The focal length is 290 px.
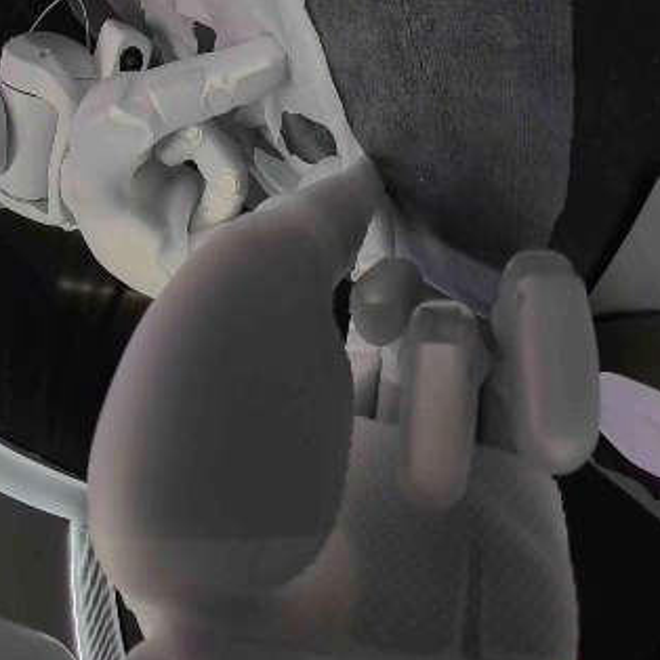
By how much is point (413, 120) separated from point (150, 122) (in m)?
0.11

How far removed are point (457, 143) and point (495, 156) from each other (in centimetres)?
1.2

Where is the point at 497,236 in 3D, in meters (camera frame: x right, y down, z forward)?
(0.061, -0.026, 0.092)

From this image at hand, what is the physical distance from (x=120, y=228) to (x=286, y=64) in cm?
11.1

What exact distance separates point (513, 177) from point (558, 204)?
1.4 centimetres

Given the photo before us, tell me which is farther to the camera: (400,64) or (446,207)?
(446,207)

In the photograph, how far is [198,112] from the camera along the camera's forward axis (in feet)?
0.32

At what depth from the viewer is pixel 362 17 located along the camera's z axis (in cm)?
5.8

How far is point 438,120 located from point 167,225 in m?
0.14

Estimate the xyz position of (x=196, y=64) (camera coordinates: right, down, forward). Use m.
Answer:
(-0.054, -0.085, 0.087)

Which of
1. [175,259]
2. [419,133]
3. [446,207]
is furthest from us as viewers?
[175,259]

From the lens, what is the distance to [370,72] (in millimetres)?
74

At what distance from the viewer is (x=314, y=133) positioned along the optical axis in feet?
0.42

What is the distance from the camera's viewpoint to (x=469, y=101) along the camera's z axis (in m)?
0.06

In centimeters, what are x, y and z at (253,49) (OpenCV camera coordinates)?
(-3.0, -8.7, 8.7)

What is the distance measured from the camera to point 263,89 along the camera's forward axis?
0.323ft

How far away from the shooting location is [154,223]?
0.13 m

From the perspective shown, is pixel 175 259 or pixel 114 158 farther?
pixel 175 259

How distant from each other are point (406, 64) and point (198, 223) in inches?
5.02

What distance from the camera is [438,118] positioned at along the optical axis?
0.07 m

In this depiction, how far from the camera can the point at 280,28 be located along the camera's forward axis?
78 millimetres

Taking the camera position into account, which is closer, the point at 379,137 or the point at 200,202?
the point at 379,137

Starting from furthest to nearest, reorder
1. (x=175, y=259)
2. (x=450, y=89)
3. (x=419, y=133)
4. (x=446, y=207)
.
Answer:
(x=175, y=259) > (x=446, y=207) > (x=419, y=133) > (x=450, y=89)
